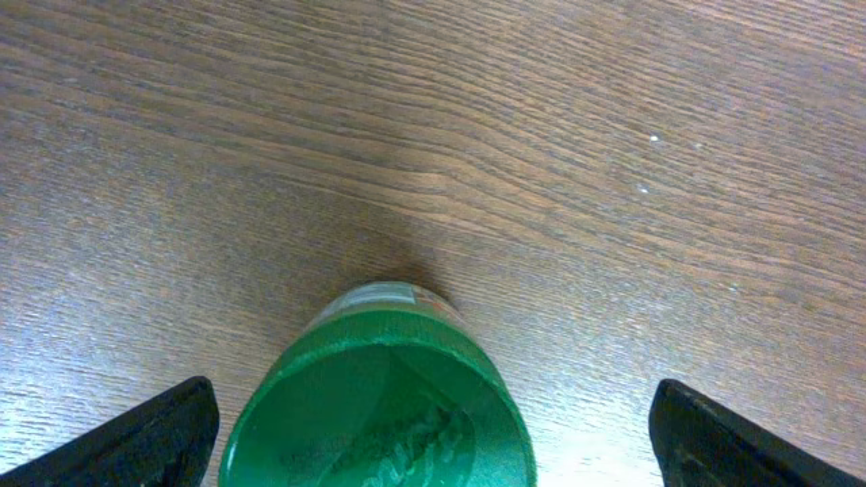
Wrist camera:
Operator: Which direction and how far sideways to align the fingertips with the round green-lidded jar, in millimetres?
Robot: left by 10
